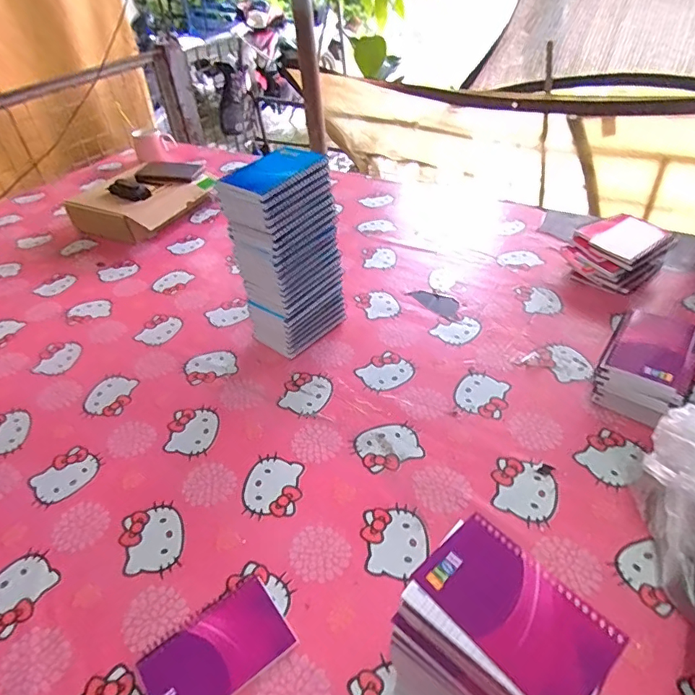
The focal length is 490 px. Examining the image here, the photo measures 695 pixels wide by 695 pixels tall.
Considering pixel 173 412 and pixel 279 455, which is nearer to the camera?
pixel 279 455

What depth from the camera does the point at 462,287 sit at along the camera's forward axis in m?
0.900

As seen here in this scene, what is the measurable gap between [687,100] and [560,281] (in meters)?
0.899

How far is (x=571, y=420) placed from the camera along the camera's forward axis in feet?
2.145

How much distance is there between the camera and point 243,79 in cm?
194.7

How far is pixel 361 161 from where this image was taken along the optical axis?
1.997 meters

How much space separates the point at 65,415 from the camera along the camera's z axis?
29.17 inches

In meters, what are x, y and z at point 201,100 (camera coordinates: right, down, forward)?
(-0.567, -0.961, 1.920)

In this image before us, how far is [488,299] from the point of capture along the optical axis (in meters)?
0.870

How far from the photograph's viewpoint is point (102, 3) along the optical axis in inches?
70.76

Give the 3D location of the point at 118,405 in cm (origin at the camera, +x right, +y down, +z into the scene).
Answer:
(-34.5, 8.7, 74.1)

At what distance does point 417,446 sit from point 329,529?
158mm

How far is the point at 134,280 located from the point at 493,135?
5.313 ft

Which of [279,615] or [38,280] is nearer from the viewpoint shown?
[279,615]

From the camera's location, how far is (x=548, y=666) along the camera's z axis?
1.074ft

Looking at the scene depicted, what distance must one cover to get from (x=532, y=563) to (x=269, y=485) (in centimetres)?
33.6

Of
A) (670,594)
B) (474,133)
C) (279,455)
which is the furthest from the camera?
(474,133)

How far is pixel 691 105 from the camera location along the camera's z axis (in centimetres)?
135.1

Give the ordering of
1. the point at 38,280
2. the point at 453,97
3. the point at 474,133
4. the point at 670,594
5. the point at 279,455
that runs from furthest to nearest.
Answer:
the point at 474,133, the point at 453,97, the point at 38,280, the point at 279,455, the point at 670,594

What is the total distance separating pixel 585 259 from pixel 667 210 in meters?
0.883

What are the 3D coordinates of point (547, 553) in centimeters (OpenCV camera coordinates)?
(21.1, 21.7, 51.9)

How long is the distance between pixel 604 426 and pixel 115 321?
2.693 feet

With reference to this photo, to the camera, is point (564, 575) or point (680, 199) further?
point (680, 199)
